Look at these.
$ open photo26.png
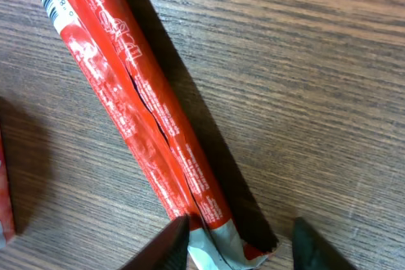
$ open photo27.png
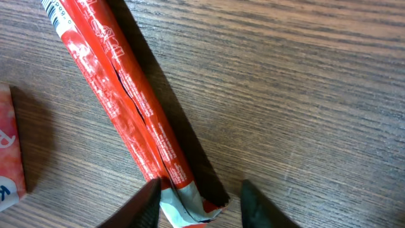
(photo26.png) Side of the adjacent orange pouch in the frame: left.
